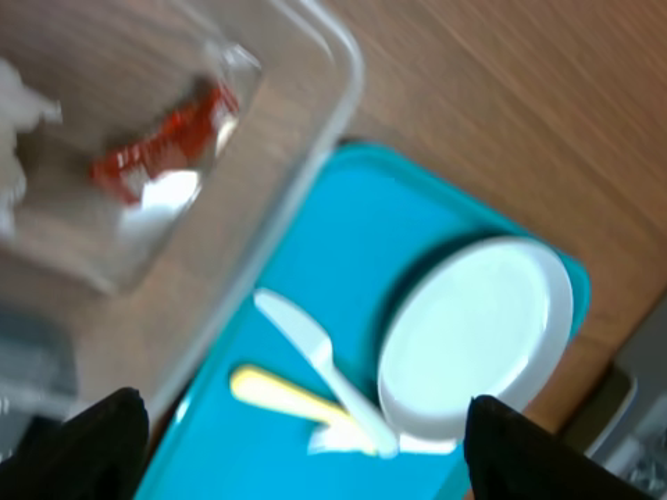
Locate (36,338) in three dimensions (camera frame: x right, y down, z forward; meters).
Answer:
(-0.173, 0.051, 0.251)

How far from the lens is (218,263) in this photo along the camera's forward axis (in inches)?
11.03

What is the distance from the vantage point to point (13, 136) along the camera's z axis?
0.211 meters

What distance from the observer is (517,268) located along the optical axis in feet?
1.217

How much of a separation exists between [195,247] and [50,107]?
10.5 centimetres

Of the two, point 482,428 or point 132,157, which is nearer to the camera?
point 482,428

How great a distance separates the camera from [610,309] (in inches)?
17.93

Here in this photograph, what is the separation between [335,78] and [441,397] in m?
0.281

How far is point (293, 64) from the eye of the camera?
0.838 ft

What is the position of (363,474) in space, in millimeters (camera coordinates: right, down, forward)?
(26, 198, 399)

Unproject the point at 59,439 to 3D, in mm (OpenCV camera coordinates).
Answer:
(-42, 29, 66)

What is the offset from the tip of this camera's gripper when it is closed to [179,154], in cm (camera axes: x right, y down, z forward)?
(-8.0, -8.7, 15.4)

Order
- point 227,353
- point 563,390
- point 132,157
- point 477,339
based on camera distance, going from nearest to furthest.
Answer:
point 132,157 → point 227,353 → point 477,339 → point 563,390

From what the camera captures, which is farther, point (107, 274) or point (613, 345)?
point (613, 345)

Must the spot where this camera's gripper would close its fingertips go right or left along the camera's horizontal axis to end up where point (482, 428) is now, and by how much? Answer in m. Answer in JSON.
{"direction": "right", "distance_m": 0.036}

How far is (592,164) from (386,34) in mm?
214

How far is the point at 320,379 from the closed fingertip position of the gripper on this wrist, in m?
0.251

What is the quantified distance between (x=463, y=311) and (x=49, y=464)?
0.340m

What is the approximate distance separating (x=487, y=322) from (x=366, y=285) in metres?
0.125

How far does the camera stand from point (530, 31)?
308 mm

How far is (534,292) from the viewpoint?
0.389 meters

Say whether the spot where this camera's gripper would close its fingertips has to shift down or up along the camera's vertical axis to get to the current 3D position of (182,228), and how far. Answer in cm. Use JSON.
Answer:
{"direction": "up", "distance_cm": 4.7}

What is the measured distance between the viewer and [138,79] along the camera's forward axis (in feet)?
0.746

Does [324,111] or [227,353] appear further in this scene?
[227,353]

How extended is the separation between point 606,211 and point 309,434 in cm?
31.5

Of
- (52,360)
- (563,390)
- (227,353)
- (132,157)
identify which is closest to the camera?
(132,157)

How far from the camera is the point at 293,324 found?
0.310 meters
